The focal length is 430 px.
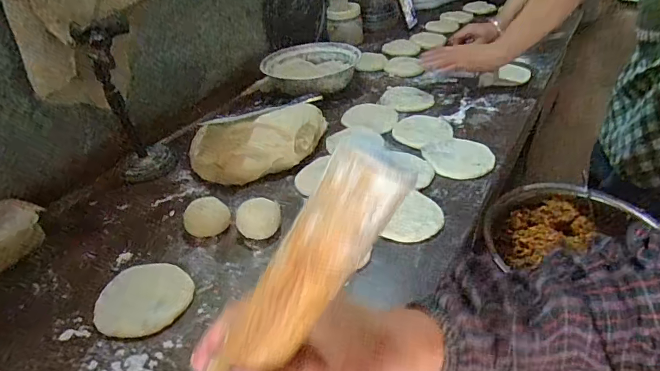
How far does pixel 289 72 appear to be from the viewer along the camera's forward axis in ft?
3.49

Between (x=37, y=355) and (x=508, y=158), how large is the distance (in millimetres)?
724

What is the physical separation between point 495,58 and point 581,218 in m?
0.40

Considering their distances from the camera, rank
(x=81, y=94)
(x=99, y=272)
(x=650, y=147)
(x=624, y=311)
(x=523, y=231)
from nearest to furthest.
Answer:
(x=624, y=311)
(x=99, y=272)
(x=81, y=94)
(x=523, y=231)
(x=650, y=147)

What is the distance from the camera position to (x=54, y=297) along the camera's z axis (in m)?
0.53

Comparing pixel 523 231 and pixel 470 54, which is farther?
pixel 470 54

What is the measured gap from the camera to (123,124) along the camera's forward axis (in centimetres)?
72.6

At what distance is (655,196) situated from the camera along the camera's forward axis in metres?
1.00

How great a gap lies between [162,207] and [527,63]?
3.063 feet

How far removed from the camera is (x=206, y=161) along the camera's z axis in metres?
0.69

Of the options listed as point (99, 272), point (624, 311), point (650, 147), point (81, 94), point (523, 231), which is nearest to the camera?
point (624, 311)

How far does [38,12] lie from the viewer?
1.858 ft

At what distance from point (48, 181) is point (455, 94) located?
800mm

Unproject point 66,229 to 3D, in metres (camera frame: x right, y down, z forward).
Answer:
(-0.391, 0.065, 0.629)

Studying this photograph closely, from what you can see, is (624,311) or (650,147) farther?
(650,147)

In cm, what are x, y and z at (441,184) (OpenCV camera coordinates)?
(17.8, -0.2, 68.5)

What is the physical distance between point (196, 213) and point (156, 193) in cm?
14.0

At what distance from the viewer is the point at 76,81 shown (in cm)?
64.5

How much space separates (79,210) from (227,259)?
275mm

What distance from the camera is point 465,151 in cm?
75.6

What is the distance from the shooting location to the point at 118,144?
731mm

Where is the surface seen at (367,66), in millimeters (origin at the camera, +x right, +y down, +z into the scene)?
(95, -302, 1089)

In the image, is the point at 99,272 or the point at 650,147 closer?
the point at 99,272
